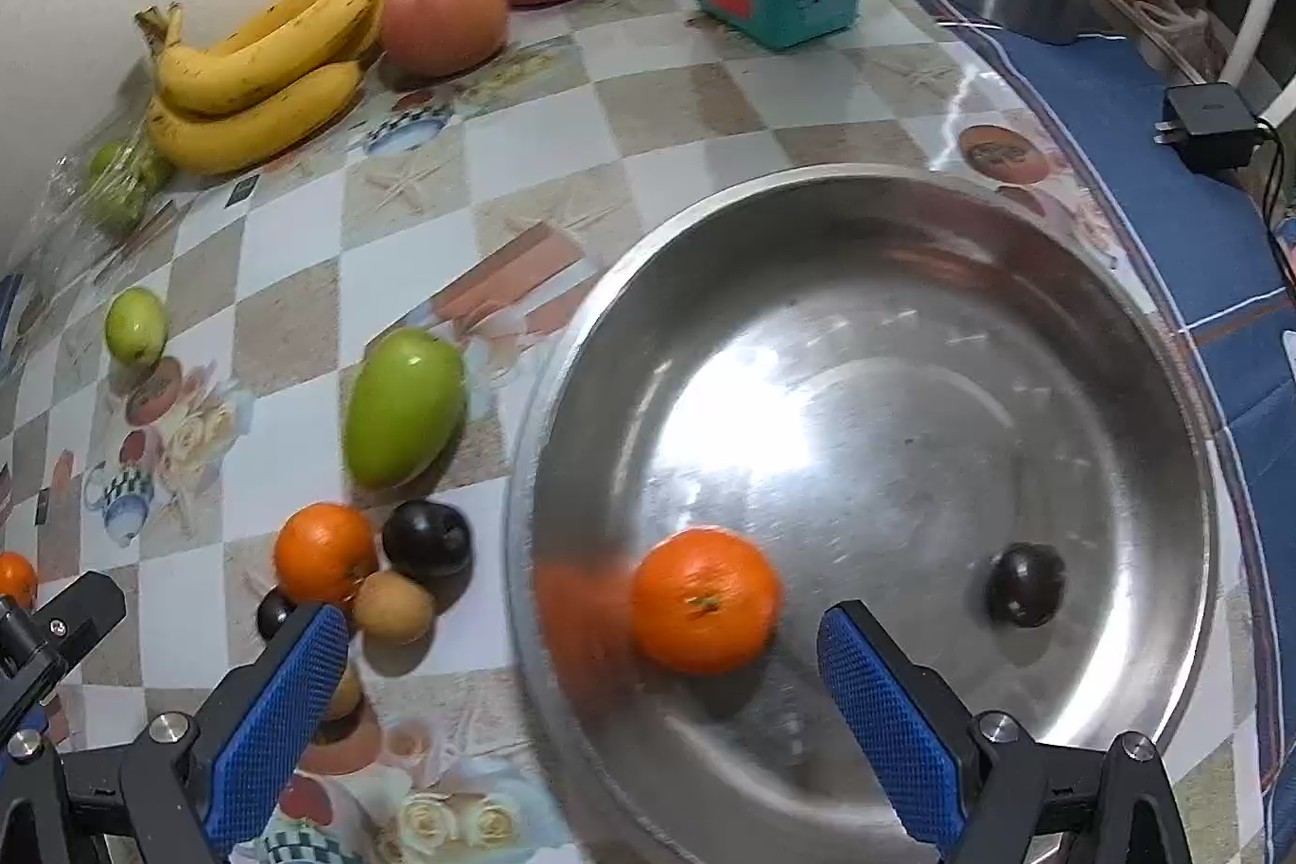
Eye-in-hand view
Input: If the orange near [704, 600] is towed to the right on screen, is it being pulled toward the smooth oval green mango?
Output: no
Input: If the arm picks up the smooth oval green mango and sets it down on the orange near [704, 600], is its sideways motion in the image rightward?
Output: yes
Input: Cropping slivers off the image's lower edge, which object is lost sooner, the orange near [704, 600] or the smooth oval green mango?
Output: the orange
